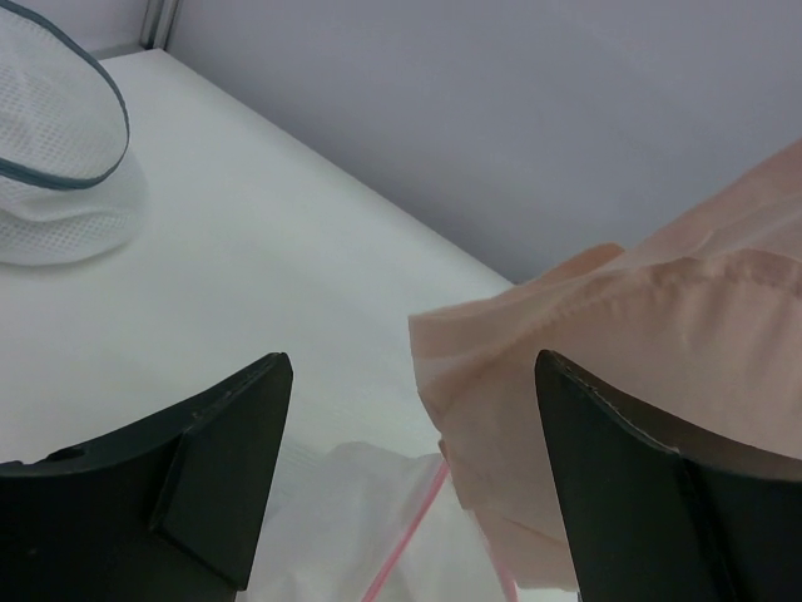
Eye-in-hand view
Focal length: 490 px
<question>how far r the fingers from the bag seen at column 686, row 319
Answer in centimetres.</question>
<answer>Around 8.3 cm to the bag seen at column 686, row 319.</answer>
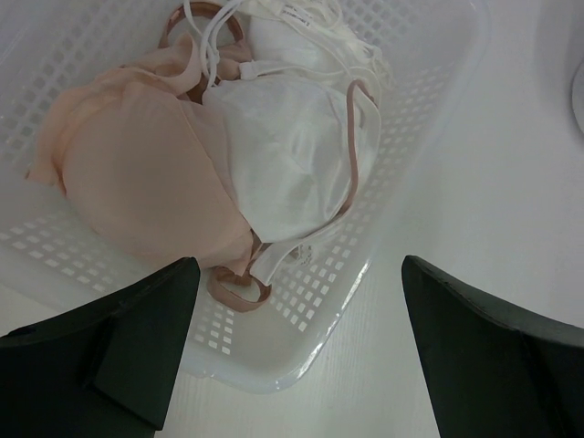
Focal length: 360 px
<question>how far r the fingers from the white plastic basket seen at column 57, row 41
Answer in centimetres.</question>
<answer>Around 21.2 cm to the white plastic basket seen at column 57, row 41.</answer>
